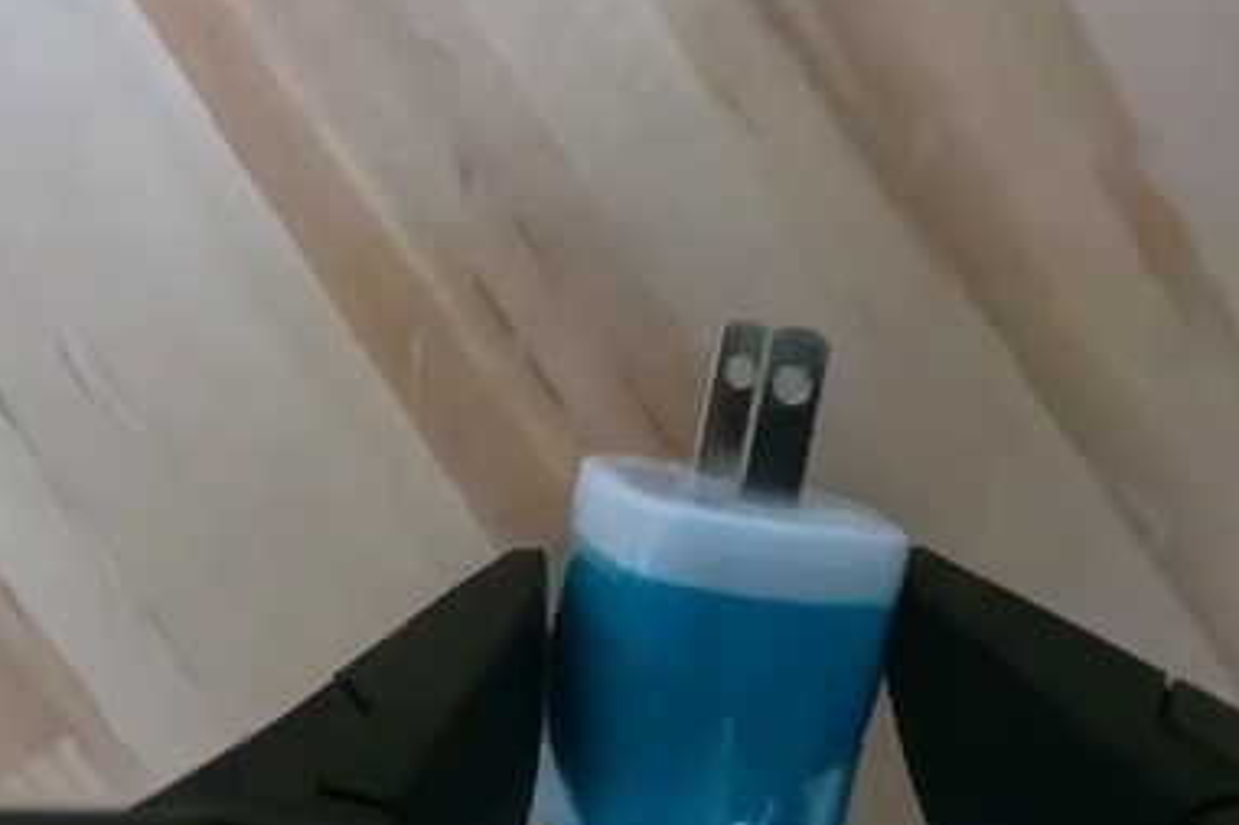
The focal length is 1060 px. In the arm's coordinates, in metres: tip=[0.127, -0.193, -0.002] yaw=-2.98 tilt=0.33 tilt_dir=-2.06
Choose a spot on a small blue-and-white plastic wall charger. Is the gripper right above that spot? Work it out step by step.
Small blue-and-white plastic wall charger: pixel (715, 666)
Going straight down, the gripper lands at: (722, 585)
Gap right in the image ≈ -0.006 m
Gap up in the image ≈ -0.002 m
Image right, in the arm's axes = (cos(yaw), sin(yaw)) = (cos(-2.98), sin(-2.98)) = (-0.987, -0.161)
Image up, in the arm's axes = (-sin(yaw), cos(yaw)) = (0.161, -0.987)
Move = gap right × image right + gap up × image up = -0.006 × (-0.987, -0.161) + (-0.002) × (0.161, -0.987) = (0.006, 0.003) m
New position = tip + move = (0.127, -0.193) + (0.006, 0.003) = (0.133, -0.190) m
Distance to move = √(0.006² + 0.003²) = 0.007 m
Lined up (within 0.02 m)? 0.007 < 0.02, so yes
